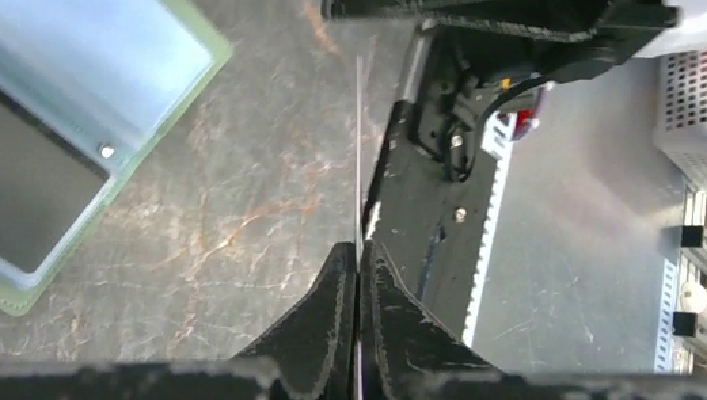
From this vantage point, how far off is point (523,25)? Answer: 6.9 in
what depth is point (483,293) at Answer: 17.9 in
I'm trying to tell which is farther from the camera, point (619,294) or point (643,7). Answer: Point (619,294)
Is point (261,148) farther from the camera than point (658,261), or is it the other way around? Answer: Point (658,261)
